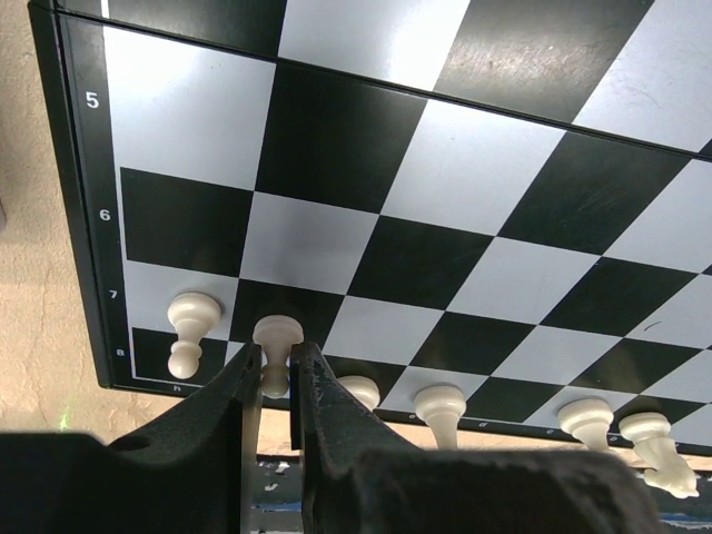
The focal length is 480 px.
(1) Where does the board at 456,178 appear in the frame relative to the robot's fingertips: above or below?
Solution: Above.
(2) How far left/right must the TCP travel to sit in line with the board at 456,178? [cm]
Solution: Right 4.2 cm.
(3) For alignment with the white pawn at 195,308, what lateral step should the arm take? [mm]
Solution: Left 25 mm.
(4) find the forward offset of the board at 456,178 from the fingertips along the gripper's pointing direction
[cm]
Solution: Approx. 0.9 cm.
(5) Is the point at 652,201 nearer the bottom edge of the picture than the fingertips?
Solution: No.
